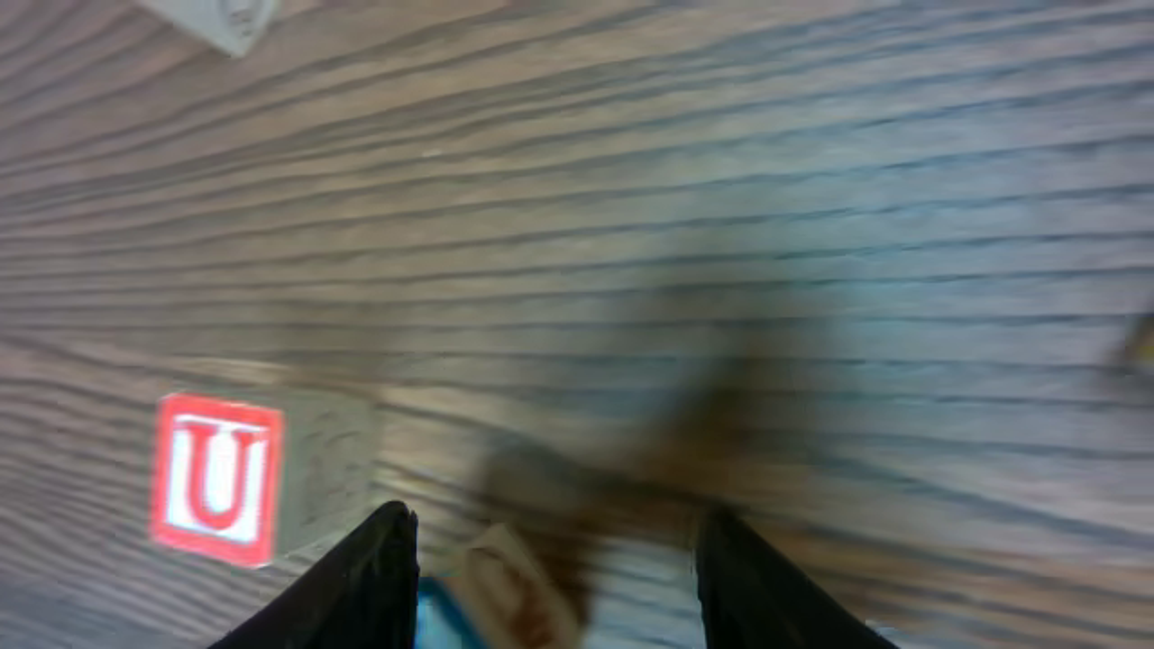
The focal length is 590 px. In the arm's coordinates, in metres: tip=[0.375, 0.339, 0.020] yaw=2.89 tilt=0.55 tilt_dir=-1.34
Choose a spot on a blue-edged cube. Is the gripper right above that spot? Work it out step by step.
Blue-edged cube: at (496, 595)
Going straight down, the gripper lands at: (607, 497)
Offset right in the picture: about -0.016 m
Offset up in the picture: about -0.013 m
Picture right, in the arm's axes = (cos(yaw), sin(yaw)) = (cos(2.89), sin(2.89)) = (-0.969, 0.249)
Picture up, in the arm's axes = (-sin(yaw), cos(yaw)) = (-0.249, -0.969)
Move = offset right * picture right + offset up * picture up = -0.016 * (-0.969, 0.249) + (-0.013) * (-0.249, -0.969) = (0.019, 0.009) m
Target = tip + move = (0.375, 0.339) + (0.019, 0.009) = (0.394, 0.348) m
Length of the move = sqrt(0.019^2 + 0.009^2) = 0.021 m
Lined up (within 0.02 m)? 0.021 >= 0.02, so no
